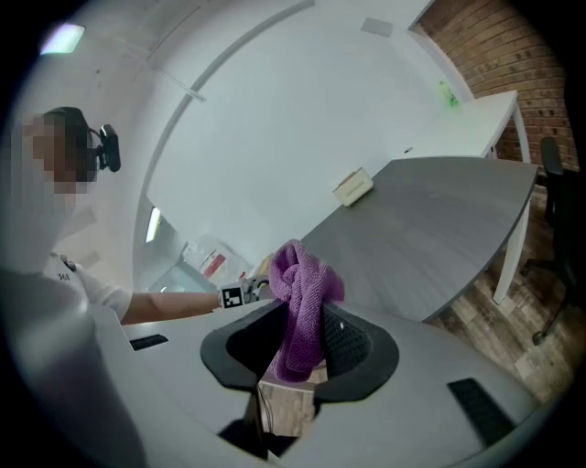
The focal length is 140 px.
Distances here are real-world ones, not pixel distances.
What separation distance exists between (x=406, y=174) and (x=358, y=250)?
0.441 meters

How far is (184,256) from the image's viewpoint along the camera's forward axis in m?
0.819

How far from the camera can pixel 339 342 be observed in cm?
6.8

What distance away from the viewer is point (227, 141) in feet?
2.478

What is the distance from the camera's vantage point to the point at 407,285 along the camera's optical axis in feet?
0.768

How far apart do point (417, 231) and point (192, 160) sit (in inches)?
52.07

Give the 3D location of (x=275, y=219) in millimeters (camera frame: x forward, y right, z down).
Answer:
(949, -154, -90)

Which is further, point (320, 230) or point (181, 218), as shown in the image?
point (181, 218)

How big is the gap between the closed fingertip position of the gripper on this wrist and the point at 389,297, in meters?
0.267

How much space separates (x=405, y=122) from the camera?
61.1cm

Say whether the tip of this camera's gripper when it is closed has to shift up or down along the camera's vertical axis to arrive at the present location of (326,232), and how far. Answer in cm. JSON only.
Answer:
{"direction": "up", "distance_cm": 5.3}

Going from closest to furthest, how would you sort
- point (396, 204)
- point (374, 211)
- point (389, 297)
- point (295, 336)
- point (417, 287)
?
point (295, 336), point (417, 287), point (389, 297), point (396, 204), point (374, 211)

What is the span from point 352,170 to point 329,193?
0.669 ft

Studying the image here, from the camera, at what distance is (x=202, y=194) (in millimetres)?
913

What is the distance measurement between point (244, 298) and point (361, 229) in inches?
18.68

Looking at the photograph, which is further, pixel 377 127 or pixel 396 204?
pixel 377 127

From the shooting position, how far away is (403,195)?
43.8cm

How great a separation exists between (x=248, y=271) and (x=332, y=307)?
1080 millimetres

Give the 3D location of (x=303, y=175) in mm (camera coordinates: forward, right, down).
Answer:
(821, 39, -354)

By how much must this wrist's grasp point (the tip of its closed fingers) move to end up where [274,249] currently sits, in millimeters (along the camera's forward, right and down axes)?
(939, -170, 80)

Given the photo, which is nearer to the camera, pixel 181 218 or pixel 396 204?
pixel 396 204

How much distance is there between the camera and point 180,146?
0.769 meters

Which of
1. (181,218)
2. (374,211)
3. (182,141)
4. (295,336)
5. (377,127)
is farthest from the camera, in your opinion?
(181,218)

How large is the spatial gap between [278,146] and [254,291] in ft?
2.614

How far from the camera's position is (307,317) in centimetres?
8.5

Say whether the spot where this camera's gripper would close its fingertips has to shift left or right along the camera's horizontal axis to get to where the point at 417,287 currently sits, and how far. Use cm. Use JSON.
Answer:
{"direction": "right", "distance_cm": 24.8}

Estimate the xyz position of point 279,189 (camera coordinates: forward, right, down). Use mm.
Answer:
(866, -113, -280)
